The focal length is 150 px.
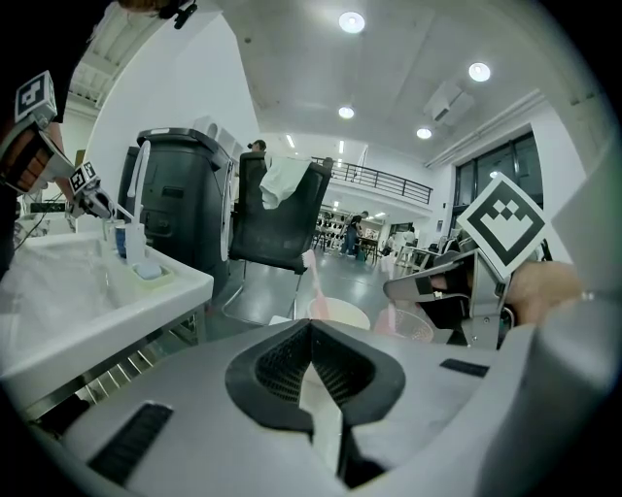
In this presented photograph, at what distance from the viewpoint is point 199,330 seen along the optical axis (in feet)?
0.974

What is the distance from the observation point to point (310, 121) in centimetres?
467.8

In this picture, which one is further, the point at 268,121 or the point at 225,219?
the point at 268,121

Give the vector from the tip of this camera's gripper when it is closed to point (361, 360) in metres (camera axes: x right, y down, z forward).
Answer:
(0.017, 0.001, -0.052)

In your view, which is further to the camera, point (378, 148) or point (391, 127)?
point (378, 148)

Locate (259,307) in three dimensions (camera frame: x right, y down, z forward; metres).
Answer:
(-0.368, 0.447, 1.038)

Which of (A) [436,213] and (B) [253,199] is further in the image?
(A) [436,213]

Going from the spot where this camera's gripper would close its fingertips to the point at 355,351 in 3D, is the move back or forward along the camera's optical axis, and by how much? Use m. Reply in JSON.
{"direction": "back", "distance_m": 0.048}

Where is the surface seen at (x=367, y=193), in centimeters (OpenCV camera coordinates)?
(236.1, -219.0, 543.2)

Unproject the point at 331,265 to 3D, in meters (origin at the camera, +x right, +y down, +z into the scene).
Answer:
(0.479, 0.355, 2.992)

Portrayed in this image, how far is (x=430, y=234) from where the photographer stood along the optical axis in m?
4.789

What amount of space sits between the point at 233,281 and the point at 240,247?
2.182 feet

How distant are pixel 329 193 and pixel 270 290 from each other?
5342 mm

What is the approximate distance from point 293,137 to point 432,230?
6.780 meters

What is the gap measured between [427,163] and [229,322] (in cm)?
774.4

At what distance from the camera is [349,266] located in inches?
127.52

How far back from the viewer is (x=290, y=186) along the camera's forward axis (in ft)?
2.009

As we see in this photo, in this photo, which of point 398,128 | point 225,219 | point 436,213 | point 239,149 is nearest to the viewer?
point 225,219

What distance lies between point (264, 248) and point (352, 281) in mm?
1789

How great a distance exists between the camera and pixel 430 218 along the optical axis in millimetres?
4978

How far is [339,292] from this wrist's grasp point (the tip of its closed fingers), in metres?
1.718

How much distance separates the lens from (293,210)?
0.766 metres

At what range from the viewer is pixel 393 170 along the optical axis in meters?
5.133

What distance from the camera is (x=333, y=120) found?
4479 millimetres

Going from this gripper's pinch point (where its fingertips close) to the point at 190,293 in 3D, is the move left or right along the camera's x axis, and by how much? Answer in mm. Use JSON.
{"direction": "left", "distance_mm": 253}

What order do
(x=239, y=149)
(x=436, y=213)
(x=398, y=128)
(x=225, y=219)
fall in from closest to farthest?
(x=225, y=219)
(x=239, y=149)
(x=398, y=128)
(x=436, y=213)

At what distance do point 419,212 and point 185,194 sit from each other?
7.000 metres
